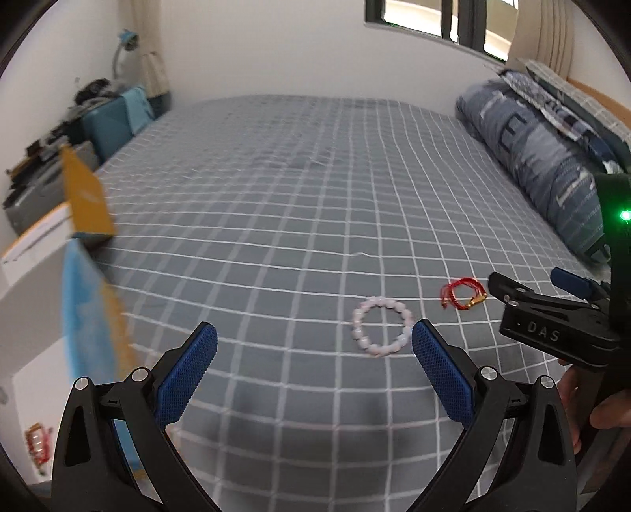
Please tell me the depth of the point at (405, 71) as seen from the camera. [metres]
0.760 metres
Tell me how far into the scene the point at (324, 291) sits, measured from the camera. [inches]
11.1 inches
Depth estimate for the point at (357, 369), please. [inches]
8.4 inches
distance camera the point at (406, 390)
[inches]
7.7 inches
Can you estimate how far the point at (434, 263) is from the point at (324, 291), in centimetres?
16.7 centimetres
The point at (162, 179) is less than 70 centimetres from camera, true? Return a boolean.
true
